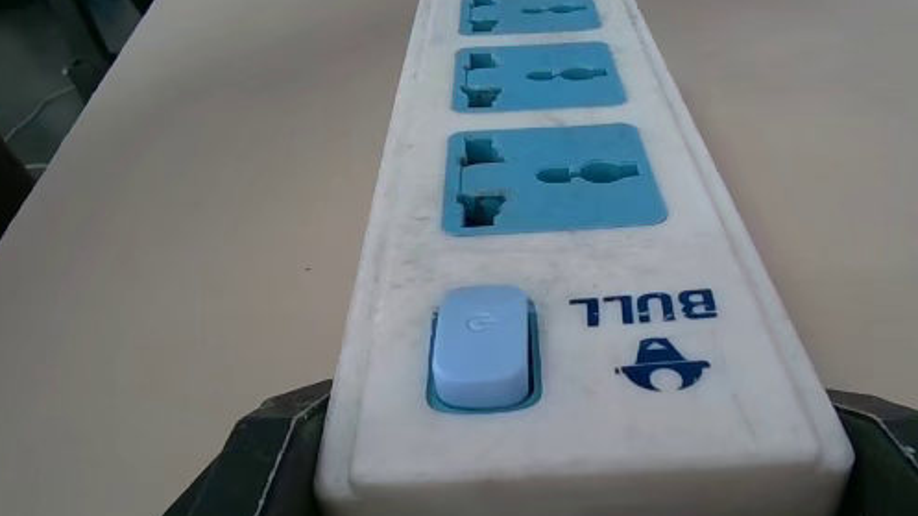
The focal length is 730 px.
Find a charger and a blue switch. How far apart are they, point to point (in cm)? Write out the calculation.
Charger: pixel (586, 435), depth ~ 7.4 cm
Blue switch: pixel (479, 361), depth ~ 7.8 cm
Gap across the image ~ 1.3 cm
Depth gap = 7.8 - 7.4 = 0.4 cm
Distance = sqrt(gap across the image**2 + depth gap**2) = sqrt(1.3**2 + 0.4**2) = 1.4 cm
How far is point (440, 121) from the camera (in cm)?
12.7
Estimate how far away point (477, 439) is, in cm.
7.4
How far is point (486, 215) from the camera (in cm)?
11.1
